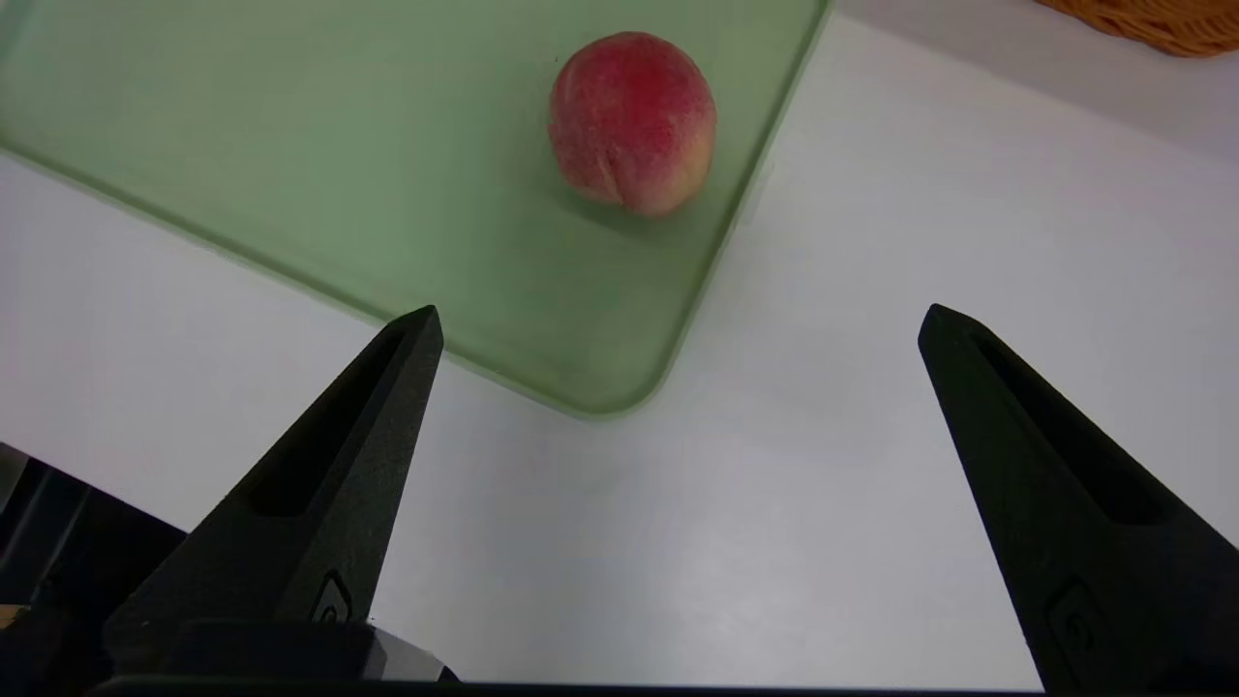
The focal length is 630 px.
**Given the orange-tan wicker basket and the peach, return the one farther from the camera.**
The orange-tan wicker basket.

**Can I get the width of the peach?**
6.9 centimeters.

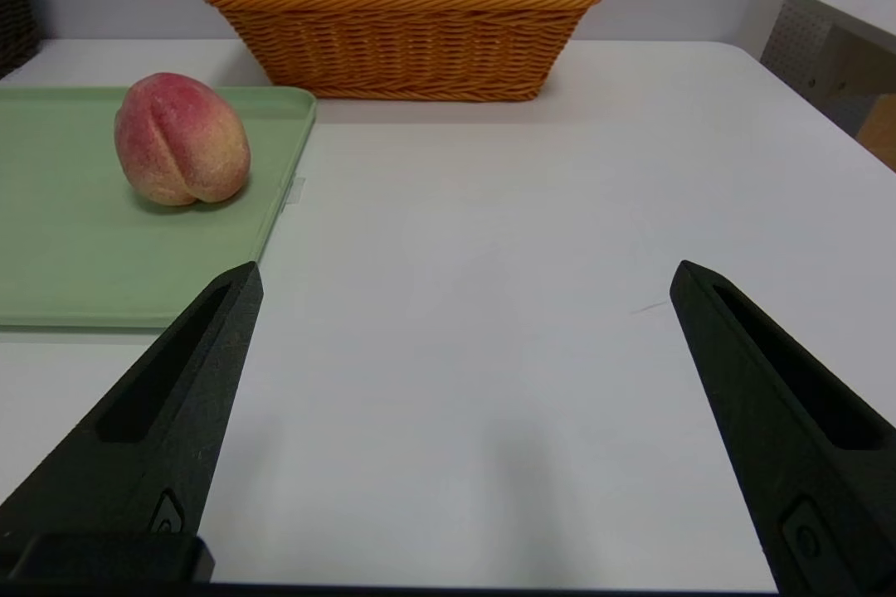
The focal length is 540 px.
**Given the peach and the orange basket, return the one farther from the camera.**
The orange basket.

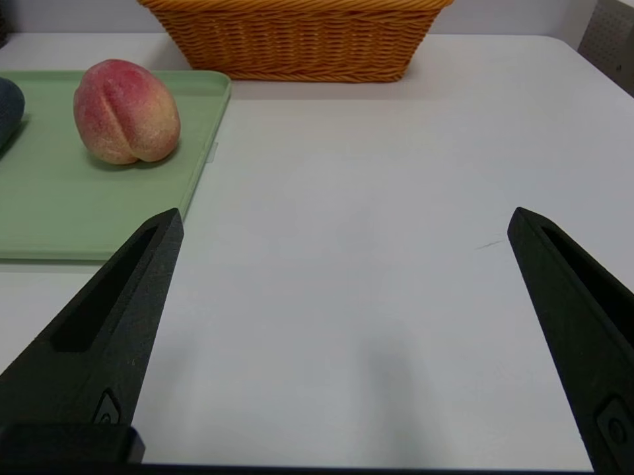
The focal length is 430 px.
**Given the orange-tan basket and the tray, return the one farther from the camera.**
The orange-tan basket.

